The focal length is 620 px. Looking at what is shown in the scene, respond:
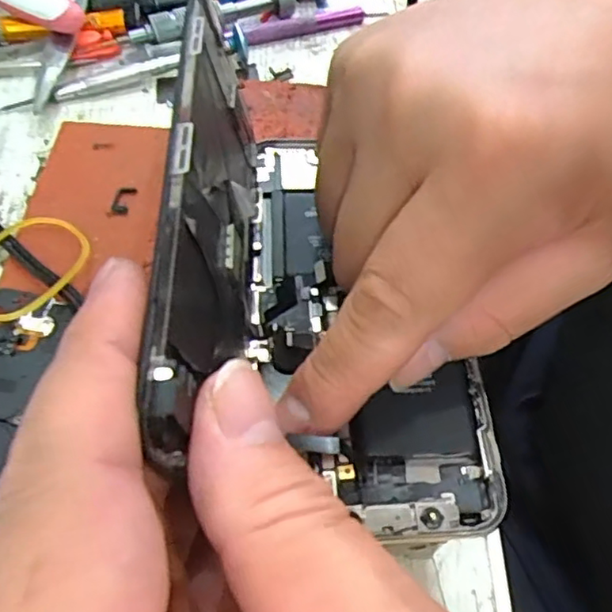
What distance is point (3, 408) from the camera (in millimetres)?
207

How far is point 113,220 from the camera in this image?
0.832 ft

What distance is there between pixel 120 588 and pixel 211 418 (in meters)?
0.038

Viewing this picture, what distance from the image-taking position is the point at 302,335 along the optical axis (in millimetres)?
190

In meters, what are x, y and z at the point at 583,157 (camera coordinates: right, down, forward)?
(0.061, -0.033, 0.134)

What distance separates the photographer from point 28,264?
0.782ft

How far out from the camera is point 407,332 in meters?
0.147

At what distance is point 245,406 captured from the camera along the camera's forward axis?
0.116 metres

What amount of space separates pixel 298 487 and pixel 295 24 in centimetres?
28.0

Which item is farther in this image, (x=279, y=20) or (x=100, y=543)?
(x=279, y=20)

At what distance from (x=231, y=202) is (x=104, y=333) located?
79 millimetres

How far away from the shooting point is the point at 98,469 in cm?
8.8

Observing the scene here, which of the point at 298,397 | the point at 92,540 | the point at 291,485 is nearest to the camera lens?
the point at 92,540

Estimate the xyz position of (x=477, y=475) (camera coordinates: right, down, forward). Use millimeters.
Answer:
(47, 47, 171)

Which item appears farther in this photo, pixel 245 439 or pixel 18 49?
pixel 18 49

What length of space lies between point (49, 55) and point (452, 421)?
0.259 m

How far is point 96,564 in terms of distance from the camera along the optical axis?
8.0 cm

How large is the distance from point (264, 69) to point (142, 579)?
27.6cm

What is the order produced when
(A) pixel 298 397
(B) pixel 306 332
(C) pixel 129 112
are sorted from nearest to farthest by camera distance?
1. (A) pixel 298 397
2. (B) pixel 306 332
3. (C) pixel 129 112

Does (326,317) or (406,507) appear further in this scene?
(326,317)

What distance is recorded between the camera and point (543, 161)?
130 mm

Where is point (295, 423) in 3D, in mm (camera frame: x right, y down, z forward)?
(-3, 30, 162)
